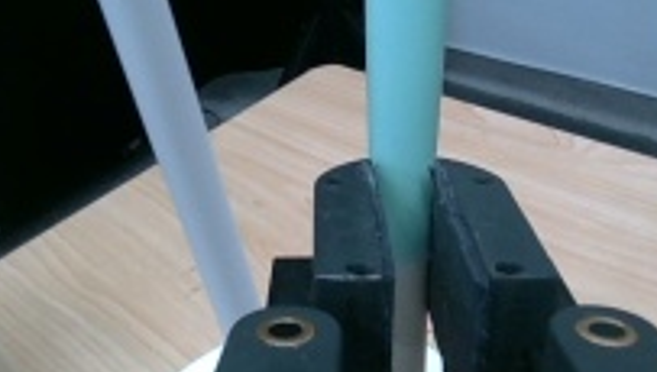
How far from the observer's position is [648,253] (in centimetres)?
44.0

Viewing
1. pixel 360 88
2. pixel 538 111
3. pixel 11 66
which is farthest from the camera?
pixel 538 111

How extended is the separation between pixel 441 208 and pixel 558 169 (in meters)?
0.46

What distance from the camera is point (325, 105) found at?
66.5 cm

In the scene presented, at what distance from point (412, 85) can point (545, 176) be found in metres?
0.46

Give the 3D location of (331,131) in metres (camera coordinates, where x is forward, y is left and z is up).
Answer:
(0.627, -0.004, 0.049)

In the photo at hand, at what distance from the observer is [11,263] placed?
1.809 ft

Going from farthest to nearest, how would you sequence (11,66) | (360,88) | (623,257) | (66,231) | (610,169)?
1. (11,66)
2. (360,88)
3. (66,231)
4. (610,169)
5. (623,257)

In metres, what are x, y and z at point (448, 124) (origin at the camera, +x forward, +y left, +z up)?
(0.608, -0.105, 0.053)

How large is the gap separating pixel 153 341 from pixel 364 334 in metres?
0.41

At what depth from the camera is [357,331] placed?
78mm

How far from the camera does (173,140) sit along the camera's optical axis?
0.23 m

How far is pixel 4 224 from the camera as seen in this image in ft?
5.57

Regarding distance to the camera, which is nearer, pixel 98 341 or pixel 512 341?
pixel 512 341

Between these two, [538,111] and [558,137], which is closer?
[558,137]

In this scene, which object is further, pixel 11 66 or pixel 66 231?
pixel 11 66

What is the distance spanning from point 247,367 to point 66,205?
1.87m

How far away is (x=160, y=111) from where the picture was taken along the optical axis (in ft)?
0.72

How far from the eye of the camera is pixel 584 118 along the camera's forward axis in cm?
180.8

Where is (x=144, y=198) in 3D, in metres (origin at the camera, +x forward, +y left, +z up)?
(0.591, 0.154, -0.011)

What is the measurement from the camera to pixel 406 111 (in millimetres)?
94

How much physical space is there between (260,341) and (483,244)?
1.16 inches

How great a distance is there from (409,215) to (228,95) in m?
2.02
